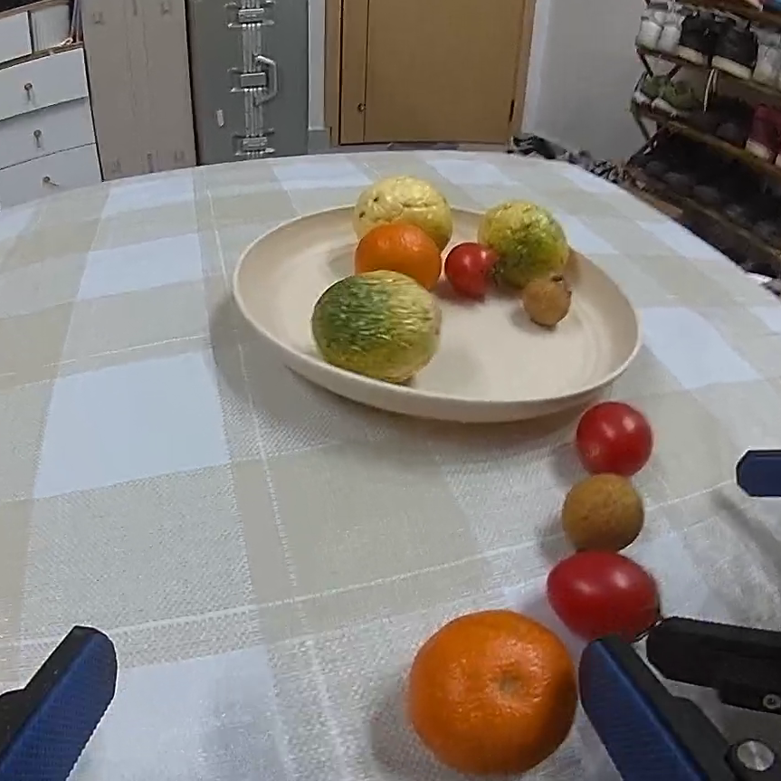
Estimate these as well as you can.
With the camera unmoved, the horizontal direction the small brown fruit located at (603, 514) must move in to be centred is left.
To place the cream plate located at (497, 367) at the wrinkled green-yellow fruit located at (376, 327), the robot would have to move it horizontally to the left in the image.
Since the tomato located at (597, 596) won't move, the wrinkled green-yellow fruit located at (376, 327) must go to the right in the image to meet it.
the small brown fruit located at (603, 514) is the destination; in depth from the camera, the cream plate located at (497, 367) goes closer
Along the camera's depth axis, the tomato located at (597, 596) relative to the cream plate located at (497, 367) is closer.
